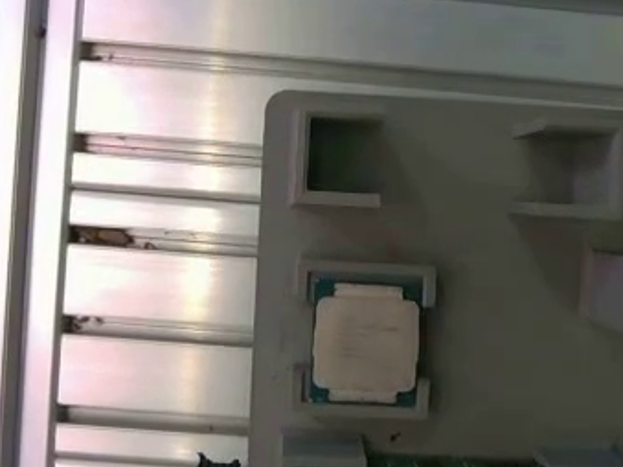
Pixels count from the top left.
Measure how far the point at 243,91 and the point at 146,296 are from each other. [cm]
9.9 centimeters
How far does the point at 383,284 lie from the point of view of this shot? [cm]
30.5 centimeters
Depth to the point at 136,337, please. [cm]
32.4 centimeters
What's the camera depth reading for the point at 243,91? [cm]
31.4 centimeters
